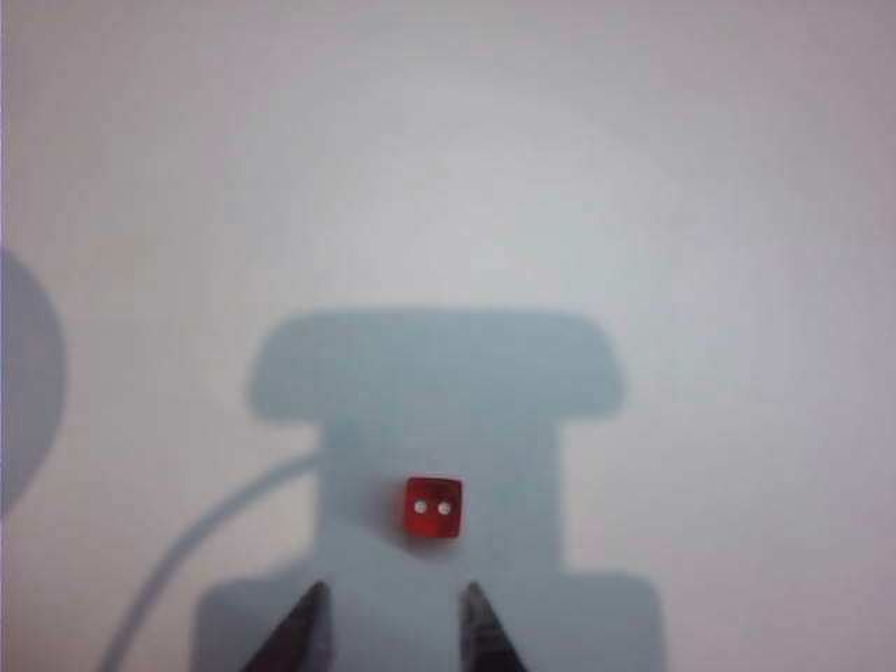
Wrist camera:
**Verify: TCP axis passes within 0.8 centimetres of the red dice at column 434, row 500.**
Nope.

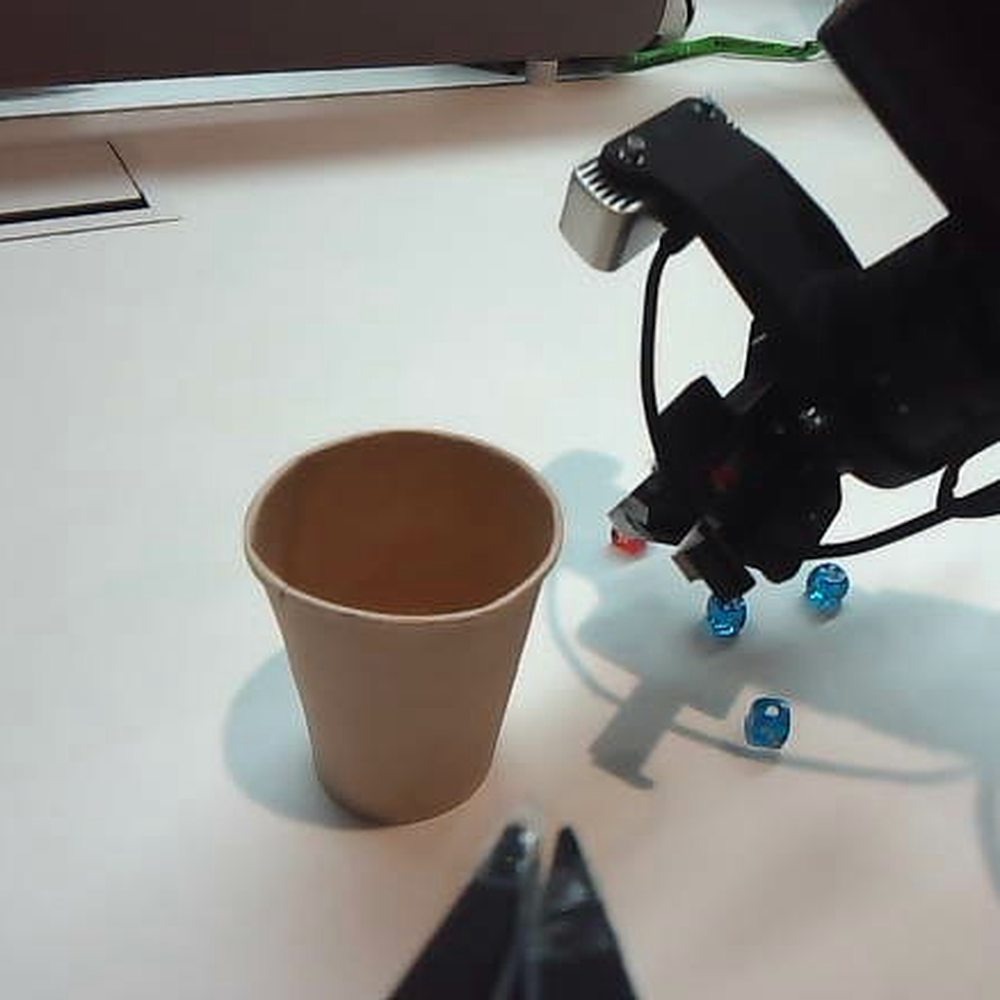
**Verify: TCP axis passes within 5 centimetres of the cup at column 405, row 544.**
Nope.

